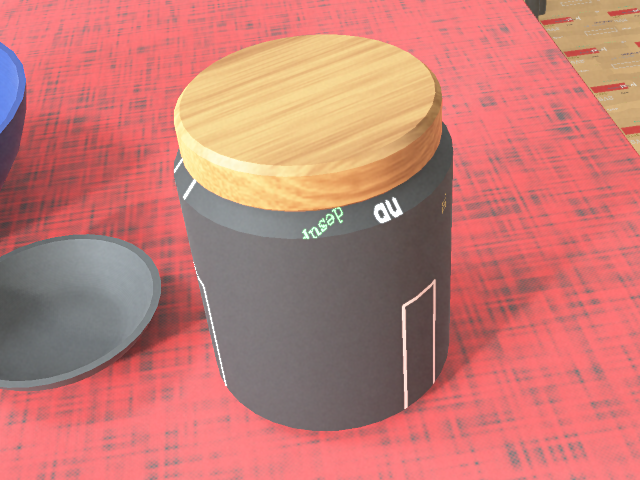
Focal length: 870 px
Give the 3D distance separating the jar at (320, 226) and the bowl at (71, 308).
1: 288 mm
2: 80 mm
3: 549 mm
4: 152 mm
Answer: 4
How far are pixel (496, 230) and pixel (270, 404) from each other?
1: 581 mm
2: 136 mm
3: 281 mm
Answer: 2
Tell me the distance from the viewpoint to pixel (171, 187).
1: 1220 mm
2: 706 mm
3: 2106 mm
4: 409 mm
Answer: 4
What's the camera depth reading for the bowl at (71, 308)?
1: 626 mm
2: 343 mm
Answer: 2
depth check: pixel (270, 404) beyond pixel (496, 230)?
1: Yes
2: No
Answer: 2
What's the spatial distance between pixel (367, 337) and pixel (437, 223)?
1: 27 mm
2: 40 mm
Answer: 2
